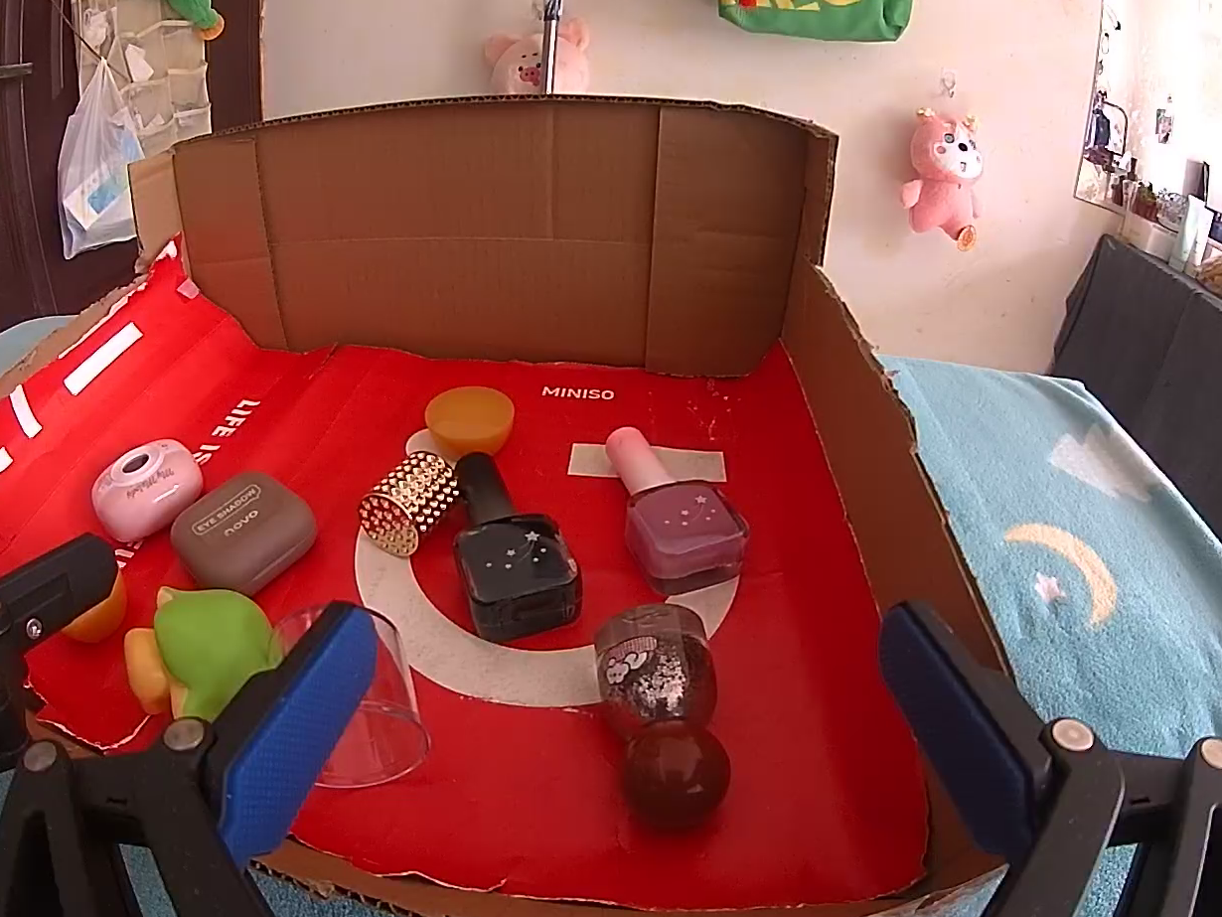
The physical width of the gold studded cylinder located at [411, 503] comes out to 2.5 cm.
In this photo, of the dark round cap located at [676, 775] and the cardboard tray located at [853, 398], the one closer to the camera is the dark round cap.
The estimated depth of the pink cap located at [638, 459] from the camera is 23.0 cm.
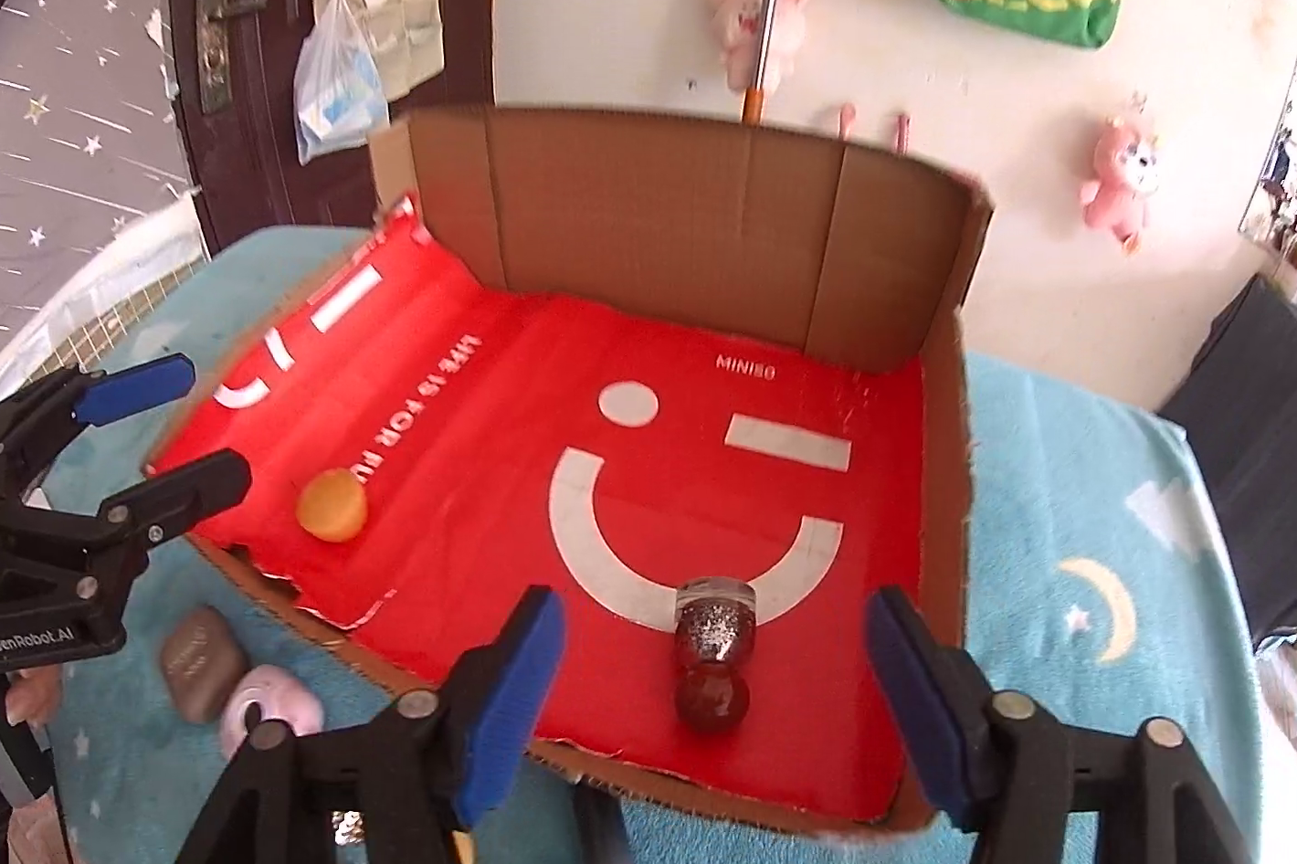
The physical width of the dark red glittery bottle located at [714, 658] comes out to 2.7 cm.
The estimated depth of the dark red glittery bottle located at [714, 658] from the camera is 18.9 cm.
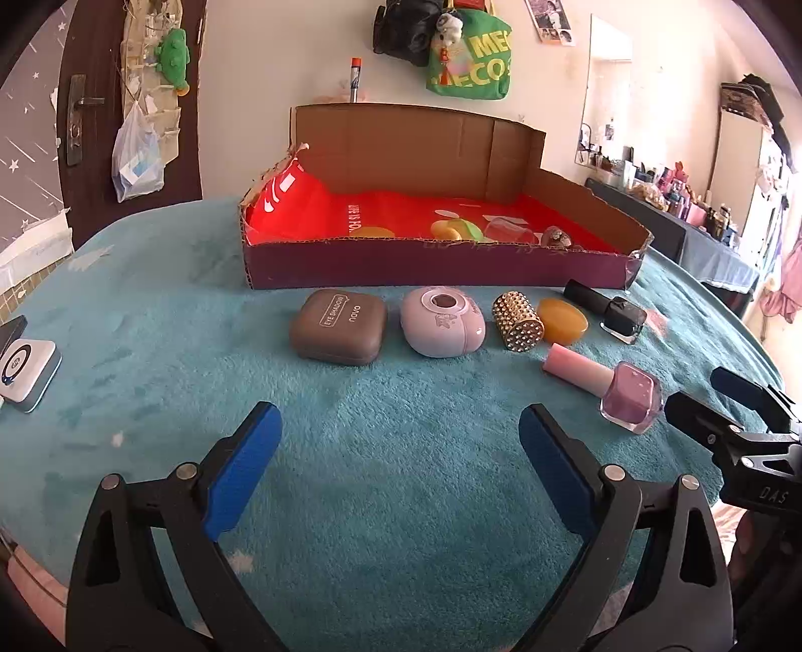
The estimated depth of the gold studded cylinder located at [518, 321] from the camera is 16.5 cm.
